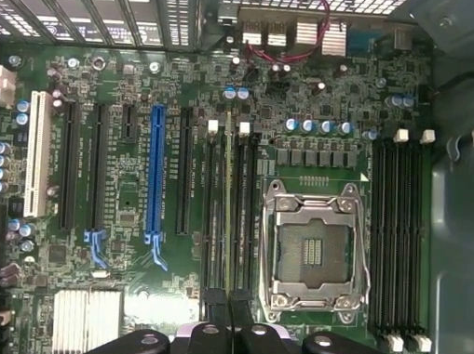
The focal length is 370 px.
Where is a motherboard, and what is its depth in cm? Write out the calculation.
Pixel: (163, 177)
Endpoints: (8, 212), (427, 211)
Size in the image = √((427 - 8)² + (212 - 211)²) = 419 px
True size ≈ 30.3 cm
Distance from the camera = focal length · true size / size in the image = 370 · 30.3 / 419 = 26.8 cm
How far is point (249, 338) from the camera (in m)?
0.096
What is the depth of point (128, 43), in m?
0.257
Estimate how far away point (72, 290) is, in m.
0.252
